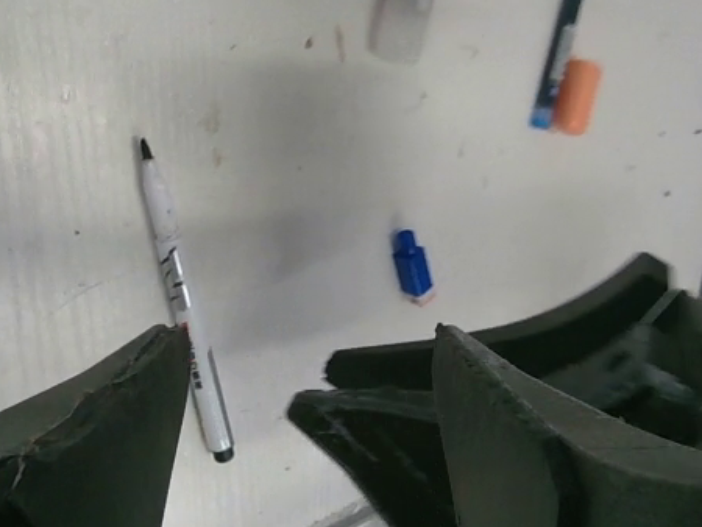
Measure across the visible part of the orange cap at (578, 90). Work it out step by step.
Real span ≈ 4.2 cm
Endpoints: (567, 133), (586, 61)
Span in the image = √((586 - 567)² + (133 - 61)²) = 74 px
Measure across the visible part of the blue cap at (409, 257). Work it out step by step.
Real span ≈ 3.6 cm
Endpoints: (403, 231), (419, 300)
Span in the image = √((419 - 403)² + (300 - 231)²) = 71 px
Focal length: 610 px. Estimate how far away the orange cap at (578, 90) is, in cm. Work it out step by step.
Depth = focal length · real span / span in the image = 610 · 4.2 / 74 = 34.6 cm
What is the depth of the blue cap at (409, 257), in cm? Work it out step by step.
Depth = focal length · real span / span in the image = 610 · 3.6 / 71 = 30.9 cm
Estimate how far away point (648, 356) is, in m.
0.140
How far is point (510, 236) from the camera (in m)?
0.364
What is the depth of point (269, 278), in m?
0.256
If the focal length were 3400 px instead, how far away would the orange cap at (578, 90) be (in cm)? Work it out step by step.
Depth = focal length · real span / span in the image = 3400 · 4.2 / 74 = 193.0 cm
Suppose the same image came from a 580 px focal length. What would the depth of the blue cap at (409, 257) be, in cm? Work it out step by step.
Depth = focal length · real span / span in the image = 580 · 3.6 / 71 = 29.4 cm
